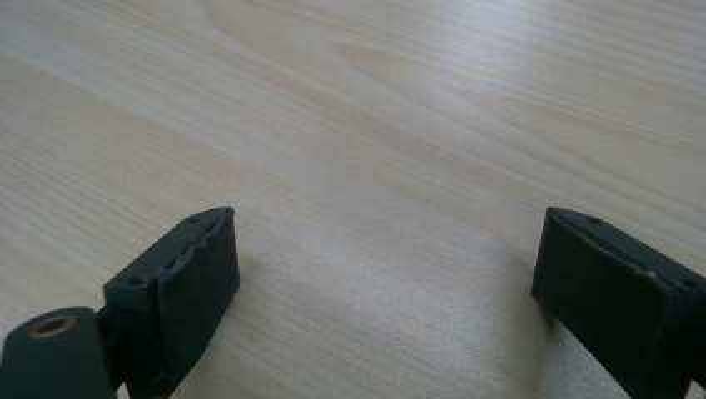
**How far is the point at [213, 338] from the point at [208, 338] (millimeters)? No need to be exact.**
about 25 millimeters

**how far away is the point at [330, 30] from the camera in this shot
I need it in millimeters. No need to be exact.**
about 154 millimeters

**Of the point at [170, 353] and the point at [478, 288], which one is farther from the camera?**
the point at [478, 288]

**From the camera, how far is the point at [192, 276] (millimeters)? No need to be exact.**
about 68 millimeters

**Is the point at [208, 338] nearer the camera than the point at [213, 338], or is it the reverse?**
the point at [208, 338]

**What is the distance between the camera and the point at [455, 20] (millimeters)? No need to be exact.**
about 157 millimeters

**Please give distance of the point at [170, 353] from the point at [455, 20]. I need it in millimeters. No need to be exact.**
about 161 millimeters

